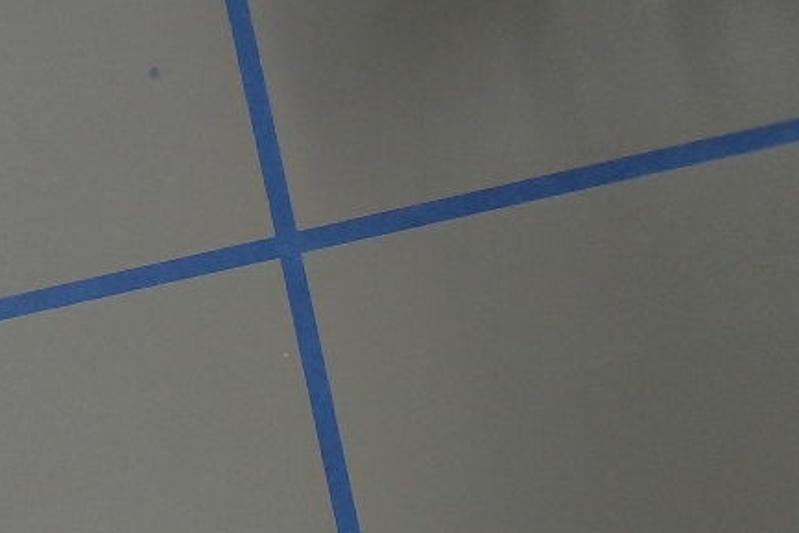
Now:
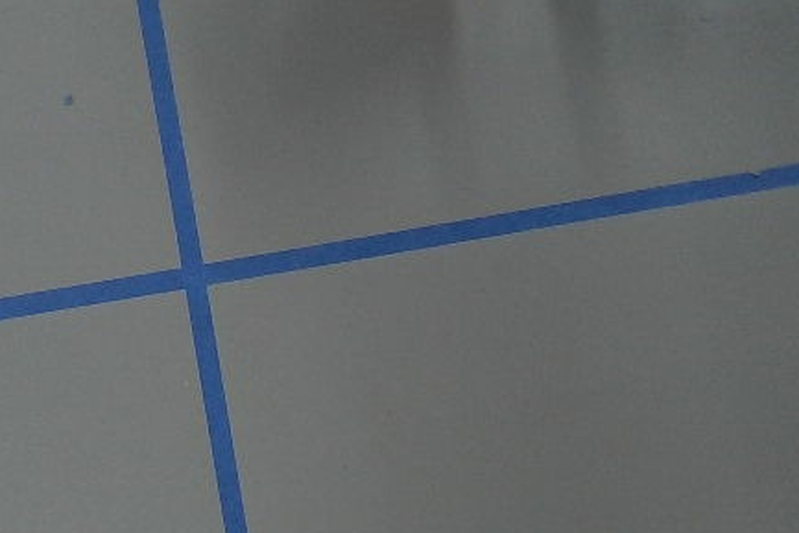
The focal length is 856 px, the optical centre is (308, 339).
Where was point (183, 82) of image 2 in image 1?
[268, 45]
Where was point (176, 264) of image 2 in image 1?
[269, 233]
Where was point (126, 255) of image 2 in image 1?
[219, 227]
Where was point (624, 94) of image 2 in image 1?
[737, 26]
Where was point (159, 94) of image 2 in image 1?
[244, 60]
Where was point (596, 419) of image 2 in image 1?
[720, 374]
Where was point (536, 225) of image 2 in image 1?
[646, 172]
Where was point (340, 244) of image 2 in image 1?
[438, 203]
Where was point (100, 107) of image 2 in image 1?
[185, 78]
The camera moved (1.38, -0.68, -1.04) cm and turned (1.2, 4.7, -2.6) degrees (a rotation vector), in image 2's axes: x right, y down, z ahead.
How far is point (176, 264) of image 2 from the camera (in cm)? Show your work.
Same point in image 1: (269, 233)
Lens distortion: small
With the camera's turn undone = (269, 233) rotated by (-1.2, -4.7, 2.6) degrees = (203, 247)
Disparity in x = 203 - 176 = 27 px
Pixels from centre = 203 - 308 = -105 px
Depth = (focal length * move right - pixels from centre * move ahead) / disparity = (856 * 1.38 - (-105) * (-1.04)) / 27 = (1181.28 - 109.2) / 27 = 1072.08 / 27 = 39.7 cm
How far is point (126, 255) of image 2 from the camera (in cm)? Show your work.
Same point in image 1: (219, 227)
Lens distortion: small
With the camera's turn undone = (219, 227) rotated by (-1.2, -4.7, 2.6) degrees = (152, 238)
Disparity in x = 152 - 126 = 26 px
Pixels from centre = 152 - 308 = -156 px
Depth = (focal length * move right - pixels from centre * move ahead) / disparity = (856 * 1.38 - (-156) * (-1.04)) / 26 = (1181.28 - 162.24) / 26 = 1019.04 / 26 = 39.2 cm
